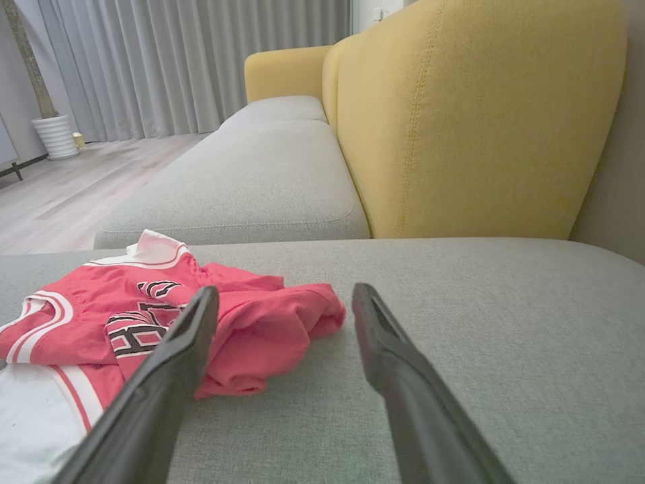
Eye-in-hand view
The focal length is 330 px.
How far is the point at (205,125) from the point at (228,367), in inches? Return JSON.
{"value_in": 157.0}
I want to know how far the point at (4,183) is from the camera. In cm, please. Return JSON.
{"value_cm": 231.0}
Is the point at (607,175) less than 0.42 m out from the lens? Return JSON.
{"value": false}
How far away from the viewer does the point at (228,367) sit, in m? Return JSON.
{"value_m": 0.185}
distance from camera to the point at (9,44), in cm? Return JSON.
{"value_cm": 261.4}
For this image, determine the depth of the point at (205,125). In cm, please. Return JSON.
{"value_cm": 370.0}
